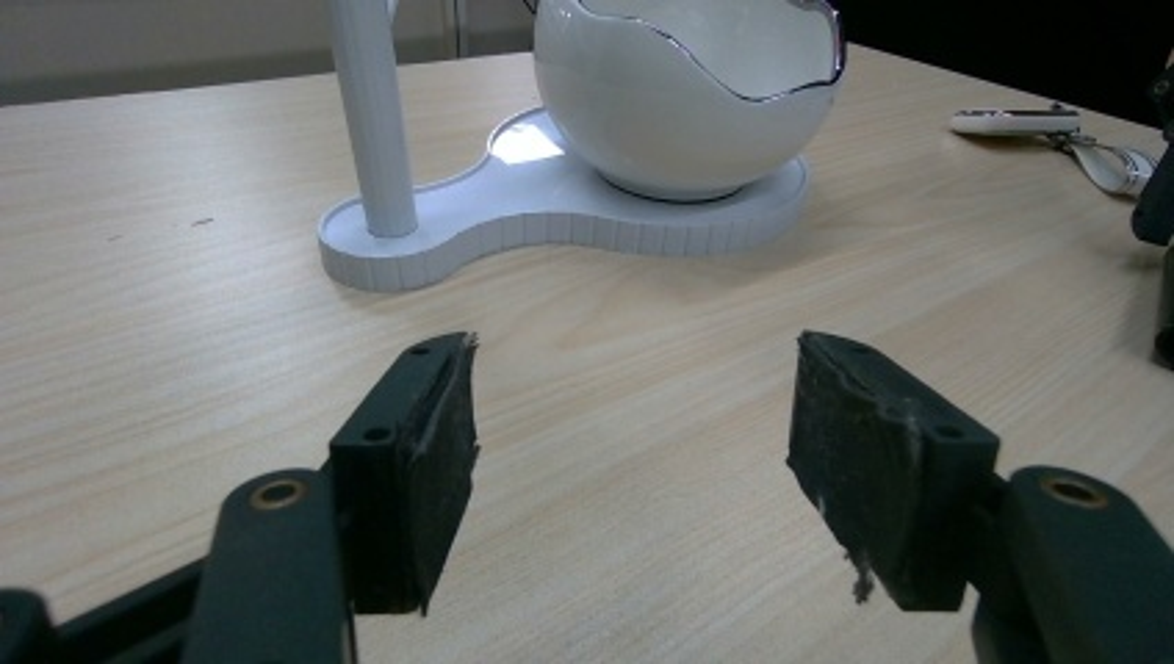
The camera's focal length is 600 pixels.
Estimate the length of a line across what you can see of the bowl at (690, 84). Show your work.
Physical span ≈ 11.8 cm
Edges: (544, 100), (832, 100)
Span in pixels = 832 - 544 = 288 px
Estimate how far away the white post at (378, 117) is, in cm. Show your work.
Physical span ≈ 1.8 cm
Edges: (347, 120), (400, 115)
Span in pixels = √((400 - 347)² + (120 - 115)²) = 53 px
Depth = focal length · physical span / span in pixels = 600 · 1.8 / 53 = 20.4 cm
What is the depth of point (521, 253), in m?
0.261
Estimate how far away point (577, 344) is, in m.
0.215
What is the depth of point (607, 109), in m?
0.232
